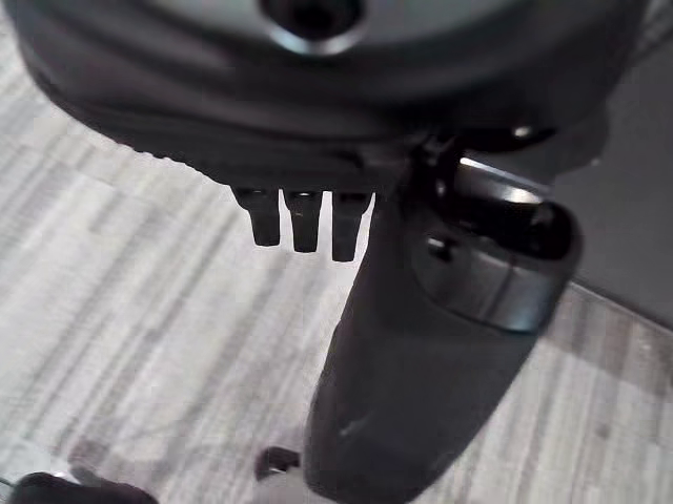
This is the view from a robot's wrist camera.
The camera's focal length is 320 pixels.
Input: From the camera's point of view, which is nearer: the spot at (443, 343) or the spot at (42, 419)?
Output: spot at (443, 343)
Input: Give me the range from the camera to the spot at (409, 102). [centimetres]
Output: 4.6
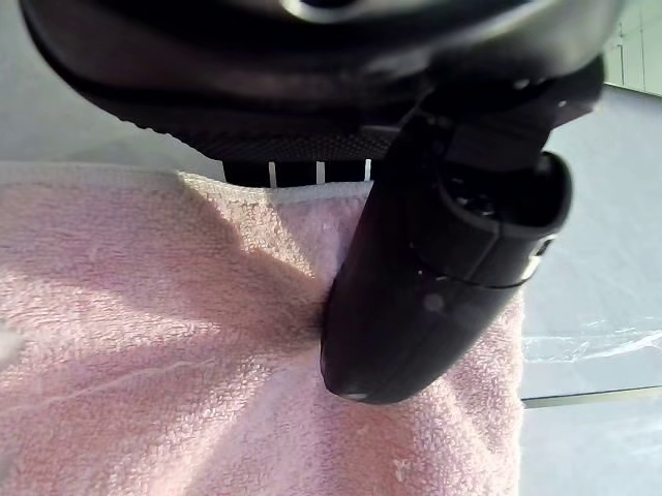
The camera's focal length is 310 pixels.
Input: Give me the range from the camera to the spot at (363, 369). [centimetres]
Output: 7.5
